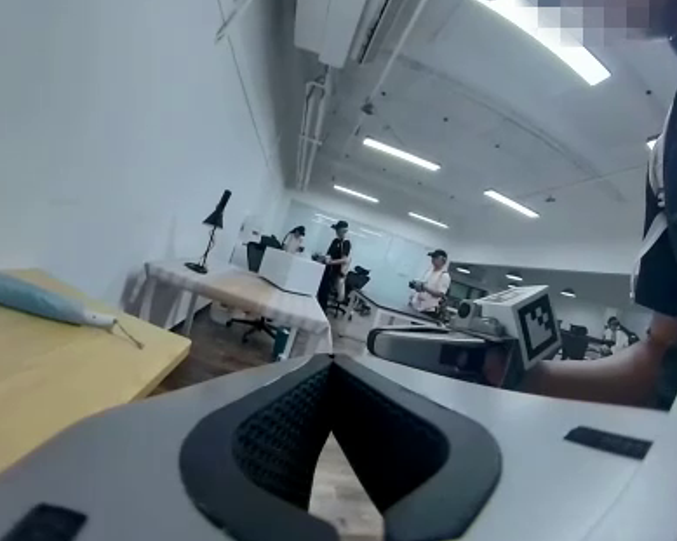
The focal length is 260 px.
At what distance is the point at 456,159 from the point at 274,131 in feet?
10.558

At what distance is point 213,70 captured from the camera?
1163 millimetres

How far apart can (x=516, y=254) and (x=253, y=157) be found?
5128mm

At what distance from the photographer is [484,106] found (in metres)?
2.561

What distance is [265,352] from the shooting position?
97.90 inches

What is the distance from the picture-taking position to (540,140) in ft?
8.918

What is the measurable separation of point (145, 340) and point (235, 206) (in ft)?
8.051

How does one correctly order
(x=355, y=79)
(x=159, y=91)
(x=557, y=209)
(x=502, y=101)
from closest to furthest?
(x=159, y=91) → (x=502, y=101) → (x=355, y=79) → (x=557, y=209)

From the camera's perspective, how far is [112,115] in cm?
66.3

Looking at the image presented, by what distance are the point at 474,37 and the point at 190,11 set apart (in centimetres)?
241.9

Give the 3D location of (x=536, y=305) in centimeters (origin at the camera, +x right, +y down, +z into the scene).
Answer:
(19.9, 4.1, 23.5)

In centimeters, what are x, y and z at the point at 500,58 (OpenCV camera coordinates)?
(163.7, -200.9, 184.2)

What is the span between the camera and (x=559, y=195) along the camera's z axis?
12.796ft

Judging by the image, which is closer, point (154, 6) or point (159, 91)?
point (154, 6)

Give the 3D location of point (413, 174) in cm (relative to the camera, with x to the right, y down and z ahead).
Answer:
(147.8, -183.4, 479.9)

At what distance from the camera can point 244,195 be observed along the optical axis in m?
2.956

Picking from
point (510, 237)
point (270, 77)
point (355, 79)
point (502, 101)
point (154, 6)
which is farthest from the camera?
point (510, 237)

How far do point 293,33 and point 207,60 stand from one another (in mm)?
1674

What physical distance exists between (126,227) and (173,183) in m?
0.422

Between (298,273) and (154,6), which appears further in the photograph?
(298,273)

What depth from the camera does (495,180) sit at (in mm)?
4428

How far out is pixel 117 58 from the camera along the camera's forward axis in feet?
1.779

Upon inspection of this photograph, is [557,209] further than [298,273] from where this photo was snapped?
Yes
